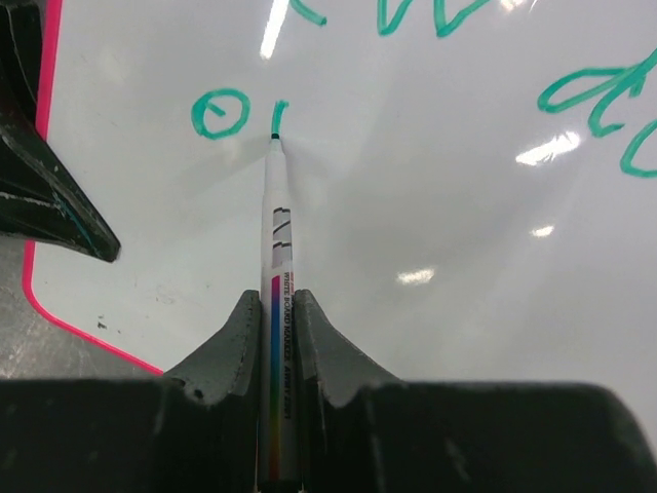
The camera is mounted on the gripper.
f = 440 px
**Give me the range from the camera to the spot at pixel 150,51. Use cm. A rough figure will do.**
The camera is 16 cm from the spot at pixel 150,51.

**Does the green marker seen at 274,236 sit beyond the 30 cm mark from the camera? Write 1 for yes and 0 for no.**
0

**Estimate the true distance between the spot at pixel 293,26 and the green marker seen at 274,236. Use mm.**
The distance is about 76 mm.

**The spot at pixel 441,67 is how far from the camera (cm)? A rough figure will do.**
About 16 cm.

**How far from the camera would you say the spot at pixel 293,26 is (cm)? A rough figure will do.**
I'd estimate 15 cm.

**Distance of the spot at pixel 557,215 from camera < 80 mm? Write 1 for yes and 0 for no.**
0

